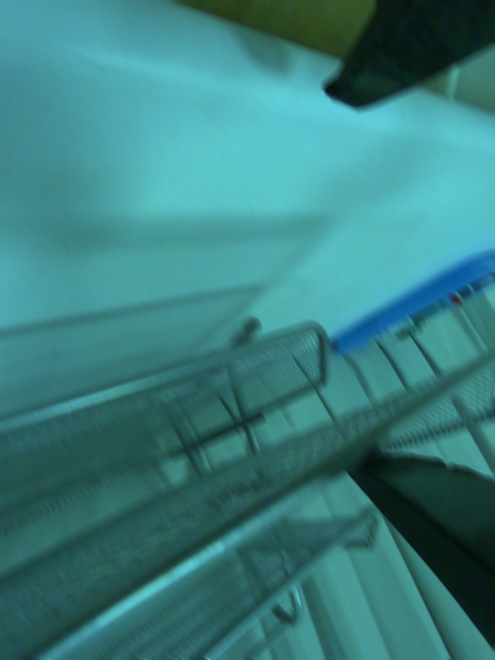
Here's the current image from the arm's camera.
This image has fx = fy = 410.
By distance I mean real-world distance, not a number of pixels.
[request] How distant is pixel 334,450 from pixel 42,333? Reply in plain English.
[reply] I'd say 15.6 centimetres.
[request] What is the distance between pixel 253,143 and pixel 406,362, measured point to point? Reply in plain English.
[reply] Somewhere around 69.8 centimetres.
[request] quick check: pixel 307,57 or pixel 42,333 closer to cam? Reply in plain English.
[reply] That would be pixel 307,57.
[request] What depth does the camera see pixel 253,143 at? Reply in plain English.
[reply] Maybe 13.1 centimetres.
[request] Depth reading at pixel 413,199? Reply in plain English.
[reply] Pixel 413,199 sits about 24.6 centimetres away.
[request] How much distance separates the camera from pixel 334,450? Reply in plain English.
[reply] Looks like 9.1 centimetres.
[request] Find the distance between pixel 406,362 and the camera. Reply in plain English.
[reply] It's 75.6 centimetres away.
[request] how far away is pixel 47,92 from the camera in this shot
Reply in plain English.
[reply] Estimated at 8.5 centimetres.
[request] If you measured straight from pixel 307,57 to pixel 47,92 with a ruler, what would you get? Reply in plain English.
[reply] approx 6.7 centimetres
